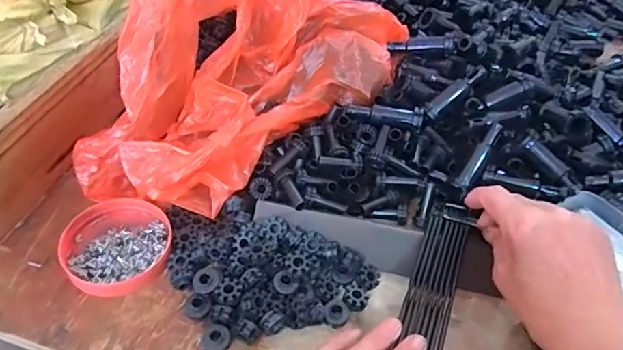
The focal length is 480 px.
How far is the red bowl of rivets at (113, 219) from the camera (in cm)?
38.2
